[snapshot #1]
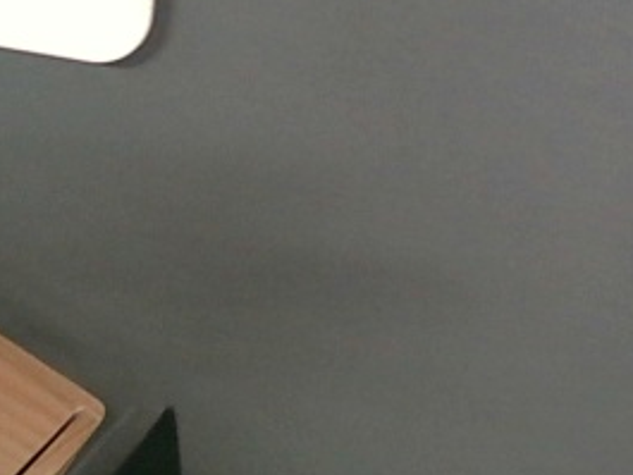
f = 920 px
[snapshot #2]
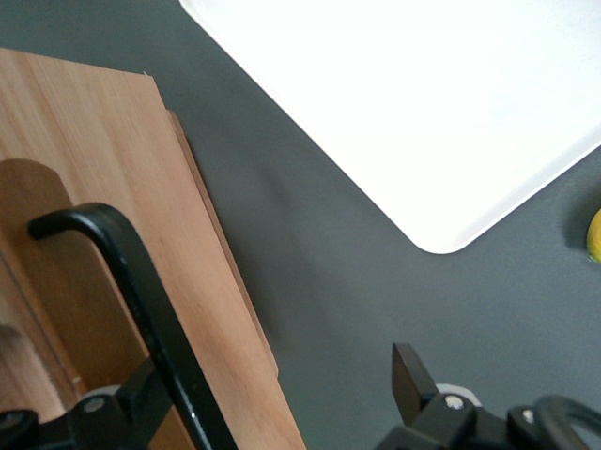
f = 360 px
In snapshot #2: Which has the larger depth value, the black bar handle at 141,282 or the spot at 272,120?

The spot at 272,120.

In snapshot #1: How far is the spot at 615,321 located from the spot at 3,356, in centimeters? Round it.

Around 42 cm.

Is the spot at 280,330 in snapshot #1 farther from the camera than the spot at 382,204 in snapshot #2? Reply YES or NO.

YES.

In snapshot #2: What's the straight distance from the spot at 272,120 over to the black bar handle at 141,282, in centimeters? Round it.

Around 28 cm.

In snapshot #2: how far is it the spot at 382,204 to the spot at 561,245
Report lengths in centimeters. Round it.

Around 17 cm.

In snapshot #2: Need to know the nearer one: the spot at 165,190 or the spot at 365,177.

The spot at 165,190.

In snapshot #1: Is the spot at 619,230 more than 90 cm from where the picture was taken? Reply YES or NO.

NO.

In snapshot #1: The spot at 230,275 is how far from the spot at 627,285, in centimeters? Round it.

Around 27 cm.

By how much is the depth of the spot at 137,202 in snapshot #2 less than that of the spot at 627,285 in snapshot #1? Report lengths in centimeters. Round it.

43 cm.

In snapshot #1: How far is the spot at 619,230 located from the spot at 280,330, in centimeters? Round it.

Around 24 cm.

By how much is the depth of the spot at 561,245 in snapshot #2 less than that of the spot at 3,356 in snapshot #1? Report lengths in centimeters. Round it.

36 cm.

